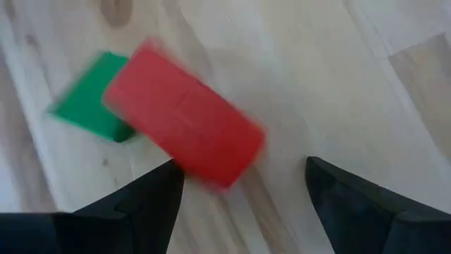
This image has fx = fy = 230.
To bring the tool in line with the red block seen at (x=170, y=106), nudge it left.
Relative to the jaws, the side-to-side position of the green block seen at (x=80, y=109) is 2.7 inches to the left.
Viewed through the wrist-mounted camera, the red block seen at (x=170, y=106) is displaced vertically from the gripper's boresight by 1.4 inches up.
